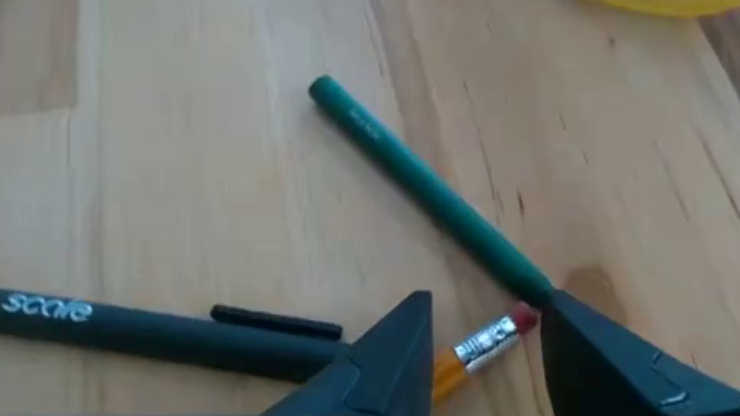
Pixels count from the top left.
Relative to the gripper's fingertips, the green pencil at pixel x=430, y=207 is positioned 1 cm to the left, 2 cm up and 2 cm forward.
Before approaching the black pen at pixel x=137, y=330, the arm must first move 7 cm to the left and 0 cm down.
